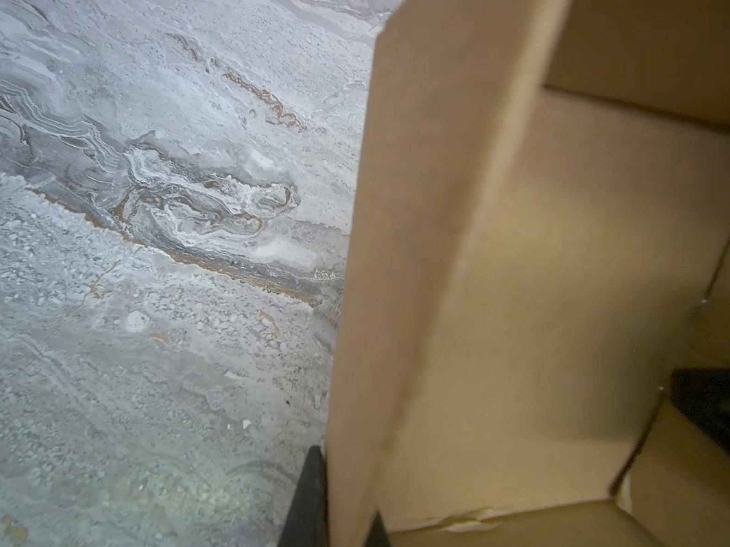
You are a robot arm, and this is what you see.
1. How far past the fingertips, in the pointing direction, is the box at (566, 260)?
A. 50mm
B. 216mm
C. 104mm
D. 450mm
A
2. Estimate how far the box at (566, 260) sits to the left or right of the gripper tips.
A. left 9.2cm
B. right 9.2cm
B
